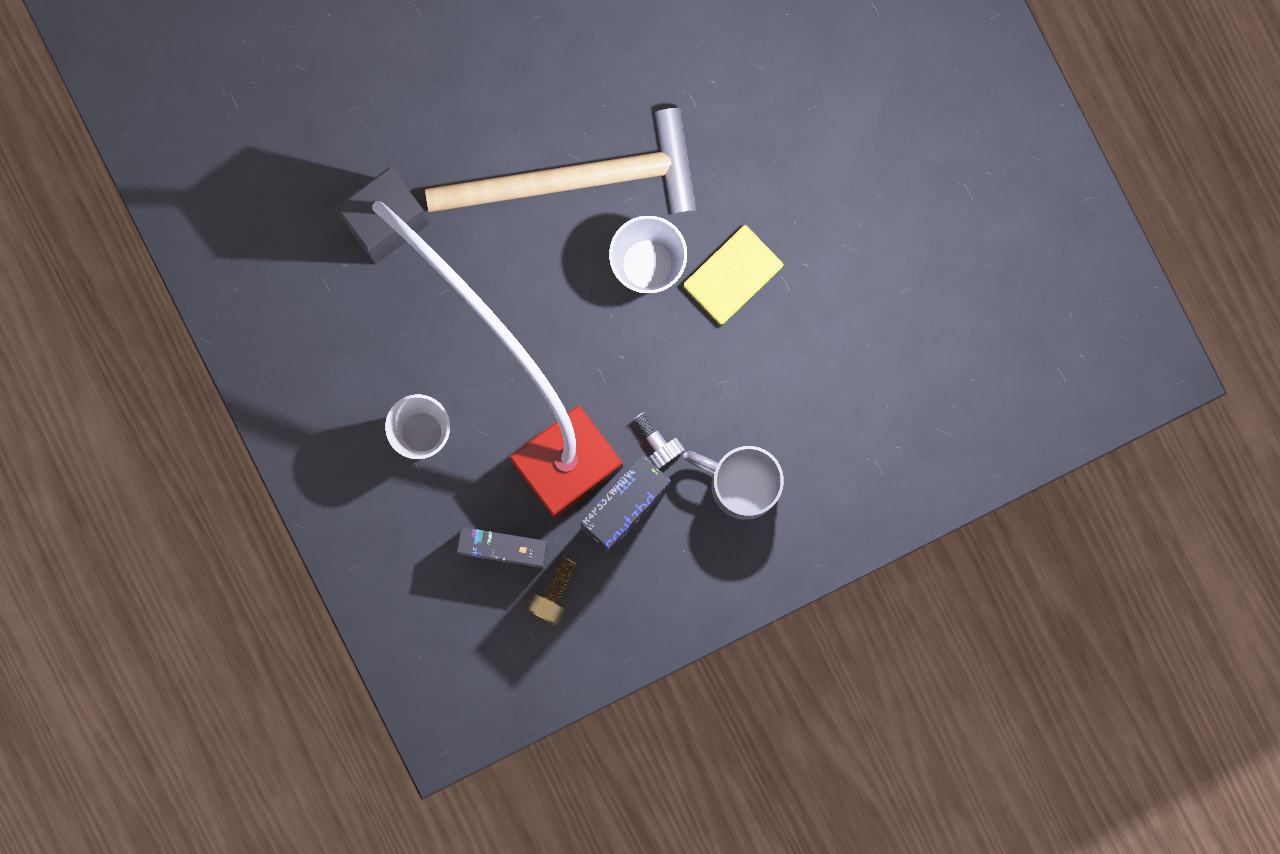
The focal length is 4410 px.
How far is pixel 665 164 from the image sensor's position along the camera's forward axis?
465.4cm

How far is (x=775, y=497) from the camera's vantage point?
15.037ft

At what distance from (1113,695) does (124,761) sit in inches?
47.74

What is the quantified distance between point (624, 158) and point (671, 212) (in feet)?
0.248

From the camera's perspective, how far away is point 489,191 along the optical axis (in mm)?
4651

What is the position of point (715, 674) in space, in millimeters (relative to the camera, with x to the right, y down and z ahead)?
(92, 303, 5403)

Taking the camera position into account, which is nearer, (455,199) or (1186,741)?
(455,199)

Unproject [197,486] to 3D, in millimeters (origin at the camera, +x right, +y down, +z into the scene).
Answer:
(-543, 73, 5411)

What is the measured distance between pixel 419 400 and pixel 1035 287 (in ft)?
2.185

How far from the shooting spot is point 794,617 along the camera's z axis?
540.7cm

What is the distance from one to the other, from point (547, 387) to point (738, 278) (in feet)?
0.970

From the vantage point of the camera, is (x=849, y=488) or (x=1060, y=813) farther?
(x=1060, y=813)

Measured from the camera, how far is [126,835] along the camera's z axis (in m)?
5.386

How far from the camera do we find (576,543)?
4.656 m

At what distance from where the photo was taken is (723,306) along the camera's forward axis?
4.641m

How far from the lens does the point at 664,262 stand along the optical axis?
183.85 inches

